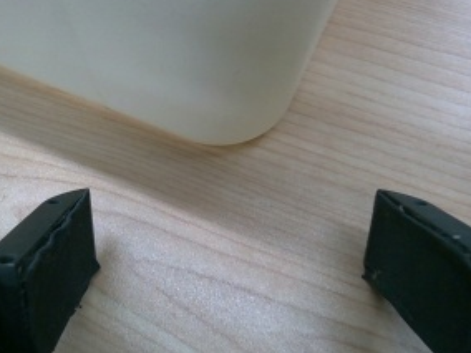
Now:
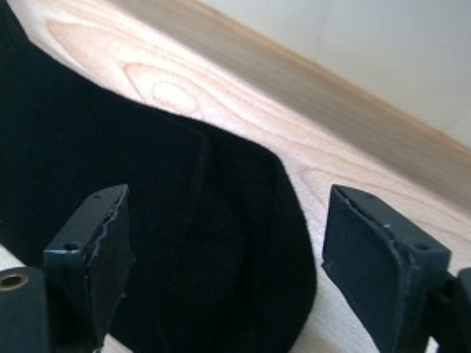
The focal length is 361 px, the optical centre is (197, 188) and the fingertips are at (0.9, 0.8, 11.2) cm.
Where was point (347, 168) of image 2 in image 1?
[8, 163]
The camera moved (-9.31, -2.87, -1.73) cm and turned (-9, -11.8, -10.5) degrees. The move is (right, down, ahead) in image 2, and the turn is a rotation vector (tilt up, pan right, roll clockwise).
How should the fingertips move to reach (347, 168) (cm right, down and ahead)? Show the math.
Same point in image 1: (8, 163)
Lens distortion: small
Without the rotation = (8, 163) rotated by (9, 11.8, 10.5) degrees = (103, 83)
Parallax in x = 103 - 347 = -244 px
Pixels from centre = 103 - 197 = -94 px
Depth = (focal length · move right - pixels from centre · move ahead) / parallax = (361 · (-9.31) - (-94) · (-1.73)) / (-244) = (-3360.91 - 162.62) / (-244) = -3523.53 / (-244) = 14.4 cm
Right of the camera = (x - centre x) · depth / focal length = (347 - 197) · 14.4 / 361 = 6.0 cm
Down from the camera = (y - centre y) · depth / focal length = (168 - 188) · 14.4 / 361 = -0.8 cm
Offset = (right, down, depth) - fingertips = (6.0, -0.8, 14.4) - (0.9, 0.8, 11.2) = (5.1, -1.6, 3.2) cm
Between the fingers? no
